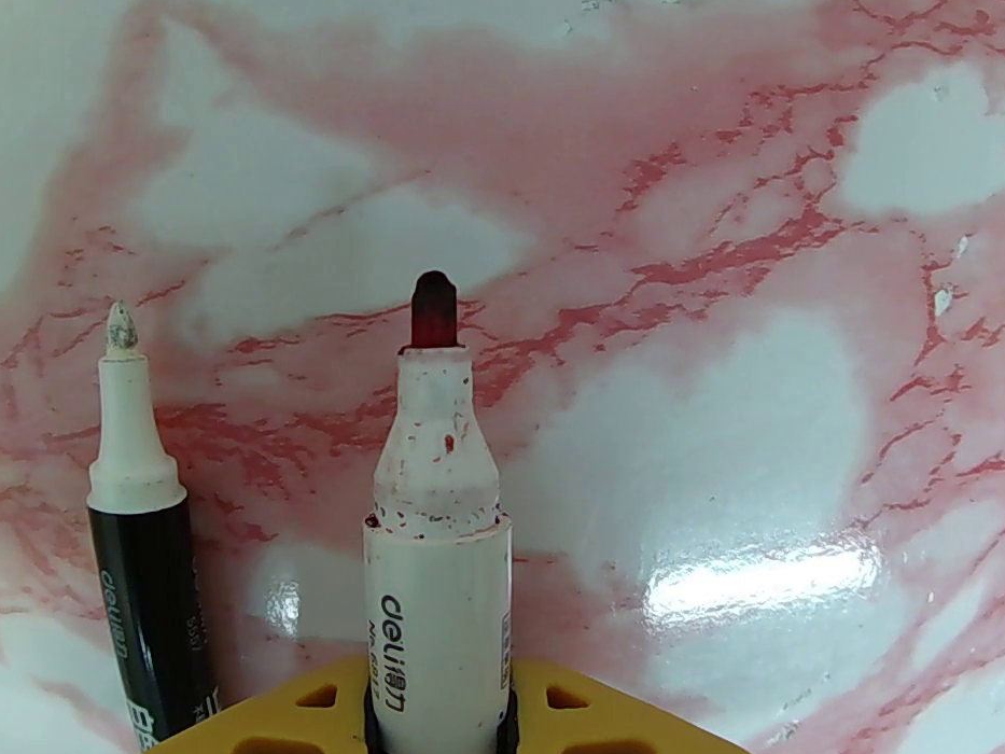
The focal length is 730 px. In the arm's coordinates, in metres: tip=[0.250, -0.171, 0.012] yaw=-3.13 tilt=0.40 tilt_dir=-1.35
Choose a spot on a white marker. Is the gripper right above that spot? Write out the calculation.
White marker: pixel (438, 591)
Where the gripper would land: (402, 664)
Error right in the picture: about 0.006 m
Error up in the picture: about 0.021 m
Picture right, in the arm's axes = (cos(yaw), sin(yaw)) = (cos(-3.13), sin(-3.13)) = (-1.000, -0.012)
Picture up, in the arm's axes = (-sin(yaw), cos(yaw)) = (0.012, -1.000)
Move = error right * picture right + error up * picture up = 0.006 * (-1.000, -0.012) + 0.021 * (0.012, -1.000) = (-0.006, -0.021) m
Goal = tip + move = (0.250, -0.171) + (-0.006, -0.021) = (0.244, -0.192) m
Distance to move = sqrt((-0.006)^2 + (-0.021)^2) = 0.022 m
Lined up (within 0.02 m)? 0.022 >= 0.02, so no
